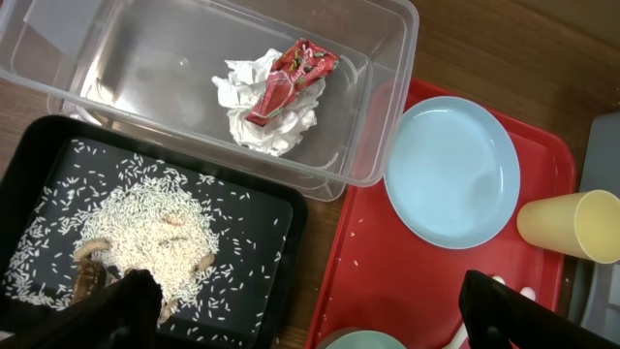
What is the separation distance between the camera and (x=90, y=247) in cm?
30.1

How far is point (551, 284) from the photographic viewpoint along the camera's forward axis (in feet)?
1.299

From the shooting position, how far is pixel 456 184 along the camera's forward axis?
393 mm

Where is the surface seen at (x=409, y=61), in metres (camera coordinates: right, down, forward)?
(0.091, -0.106, 0.291)

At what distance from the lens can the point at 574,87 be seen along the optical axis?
0.460m

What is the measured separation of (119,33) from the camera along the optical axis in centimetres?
33.7

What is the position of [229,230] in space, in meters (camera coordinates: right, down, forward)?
(-0.087, 0.058, 0.333)

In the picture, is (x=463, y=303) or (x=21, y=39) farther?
(x=21, y=39)

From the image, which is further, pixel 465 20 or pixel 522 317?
pixel 465 20

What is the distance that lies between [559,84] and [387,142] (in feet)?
1.186

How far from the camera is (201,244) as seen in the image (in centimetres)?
32.5

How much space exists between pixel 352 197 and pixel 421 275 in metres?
0.126

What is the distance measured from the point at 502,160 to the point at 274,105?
0.299m

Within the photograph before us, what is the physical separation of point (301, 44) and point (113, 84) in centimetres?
20.6

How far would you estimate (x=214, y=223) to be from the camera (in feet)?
1.085

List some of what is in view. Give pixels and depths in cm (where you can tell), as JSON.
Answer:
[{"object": "clear tub", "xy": [117, 58]}, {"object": "rice scraps", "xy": [145, 228], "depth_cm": 31.6}, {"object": "black tray", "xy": [271, 252], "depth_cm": 34.0}, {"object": "red wrapper", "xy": [295, 78], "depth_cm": 33.2}, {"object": "napkin", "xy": [270, 139], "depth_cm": 31.0}]

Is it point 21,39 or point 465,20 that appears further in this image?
point 465,20

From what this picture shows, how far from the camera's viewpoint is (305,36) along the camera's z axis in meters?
0.373
